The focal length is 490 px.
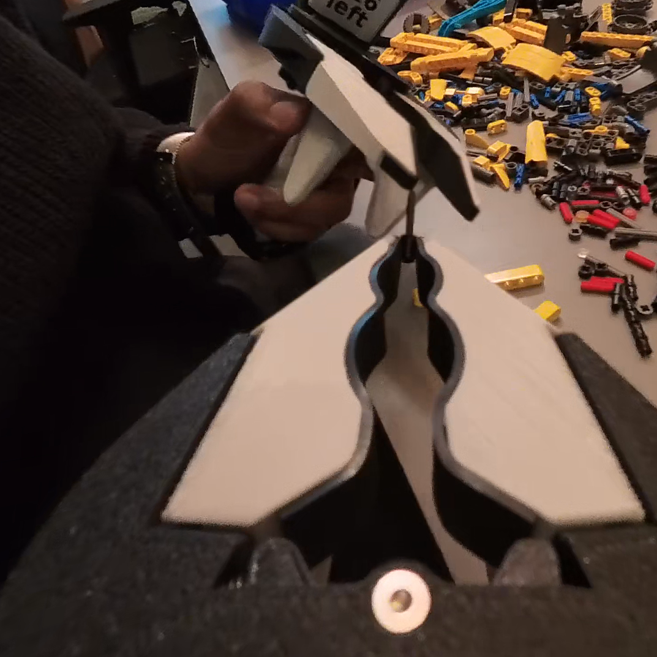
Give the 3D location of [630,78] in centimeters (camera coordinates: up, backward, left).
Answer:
(19.9, -33.8, -23.9)

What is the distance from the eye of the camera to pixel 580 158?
11.91 inches

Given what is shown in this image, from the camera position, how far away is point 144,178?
0.324 metres

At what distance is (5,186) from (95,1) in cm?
109.3

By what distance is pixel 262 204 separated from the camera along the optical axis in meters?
0.262

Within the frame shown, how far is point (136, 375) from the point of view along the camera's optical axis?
0.920ft

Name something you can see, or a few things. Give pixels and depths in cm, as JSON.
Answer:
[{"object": "thin dark axle", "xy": [409, 221], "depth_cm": 16.1}]

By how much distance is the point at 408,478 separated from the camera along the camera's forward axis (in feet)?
0.678

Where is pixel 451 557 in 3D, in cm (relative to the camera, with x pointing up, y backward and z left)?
(-8.3, -18.2, -4.7)

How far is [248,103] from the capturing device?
0.236m

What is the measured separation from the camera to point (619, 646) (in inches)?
1.85

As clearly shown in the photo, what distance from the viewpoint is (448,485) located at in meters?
0.073
